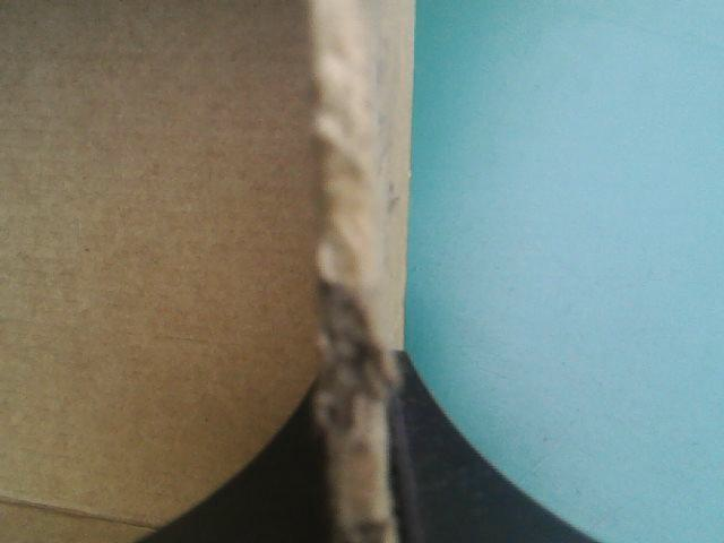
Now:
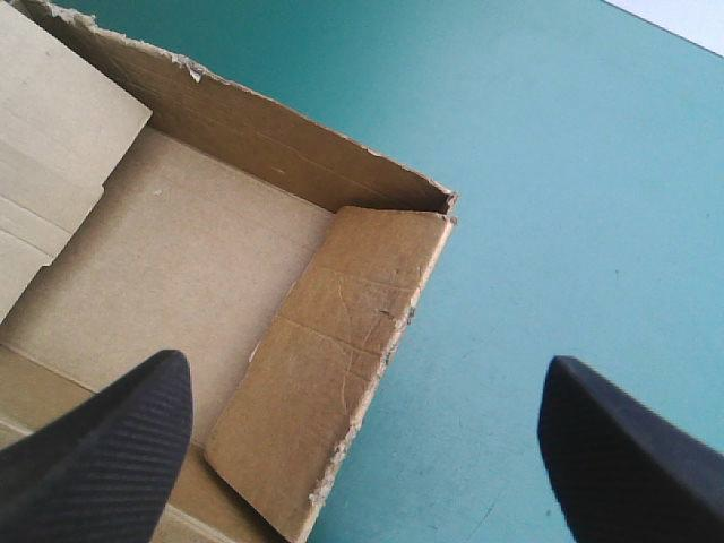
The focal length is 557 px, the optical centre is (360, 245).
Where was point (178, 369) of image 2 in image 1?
on the gripper
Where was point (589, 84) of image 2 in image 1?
[676, 74]
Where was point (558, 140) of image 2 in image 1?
[640, 154]
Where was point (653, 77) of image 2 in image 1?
out of view
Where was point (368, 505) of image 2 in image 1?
out of view
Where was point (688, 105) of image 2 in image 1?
out of view
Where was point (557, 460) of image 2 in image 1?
on the gripper
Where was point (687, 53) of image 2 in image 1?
out of view
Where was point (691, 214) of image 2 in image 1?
out of view
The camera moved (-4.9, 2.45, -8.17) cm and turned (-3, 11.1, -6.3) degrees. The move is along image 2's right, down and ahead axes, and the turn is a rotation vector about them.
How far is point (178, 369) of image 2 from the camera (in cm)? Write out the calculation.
In image 1: it moves with the camera, so can't triangulate
Depth ≈ 11.3 cm
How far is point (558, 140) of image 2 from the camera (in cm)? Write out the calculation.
In image 1: (640, 154)
Lens distortion: small
Without the rotation = (640, 154) rotated by (3, -11.1, 6.3) degrees = (526, 155)
Shift in x = 526 − 558 = -32 px
Pixels from centre = 526 − 360 = 166 px
Depth = (focal length × move right − pixels from centre × move ahead) ÷ shift = (557 × (-4.9) − 166 × (-8.17)) ÷ (-32) = (-2729.3 − (-1356.22)) ÷ (-32) = -1373.08 ÷ (-32) = 42.9 cm
